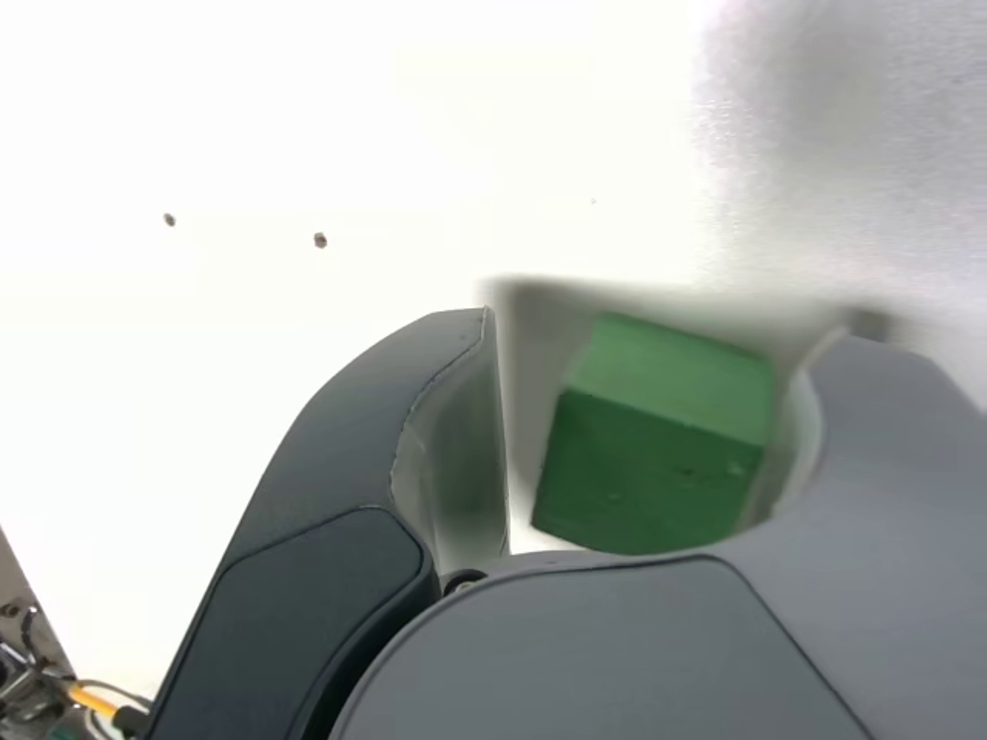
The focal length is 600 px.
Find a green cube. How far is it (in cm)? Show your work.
Location: (663, 412)
Opposite edges: (556, 417), (755, 473)
Size in the image = sqrt((755 - 556)^2 + (473 - 417)^2) = 207 px
Actual size: about 3.9 cm
Distance = focal length * actual size / size in the image = 600 * 3.9 / 207 = 11.3 cm
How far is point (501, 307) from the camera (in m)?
0.162
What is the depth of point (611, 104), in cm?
12.9
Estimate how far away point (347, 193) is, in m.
0.164
